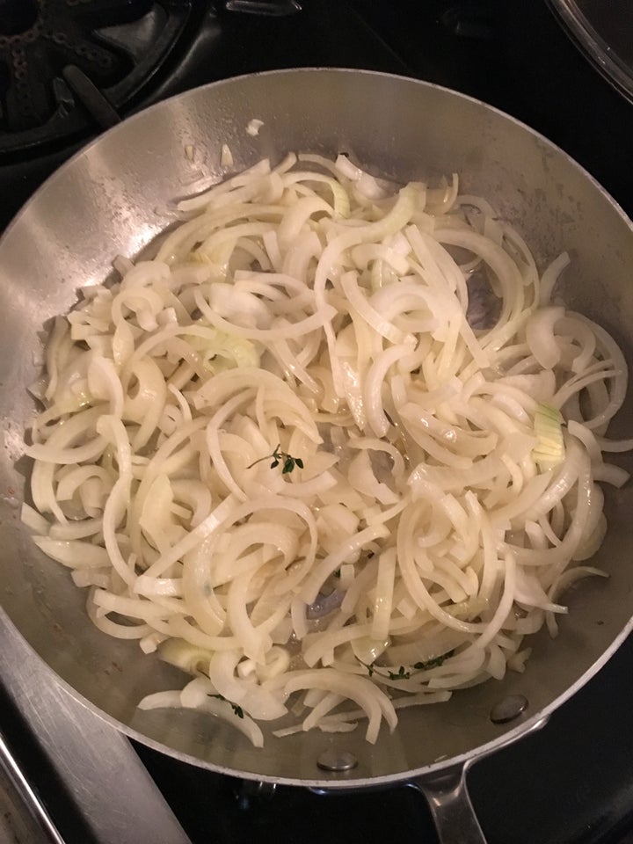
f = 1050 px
Please tell me how long the thyme sprig at (408, 671) is.
1. 4.1 inches
2. 2.5 inches
3. 1.5 inches
4. 0.9 inches
3. 1.5 inches

From this vantage point, how far off is the thyme sprig at (408, 671)?
1. 30.0 inches
2. 18.5 inches
2. 18.5 inches

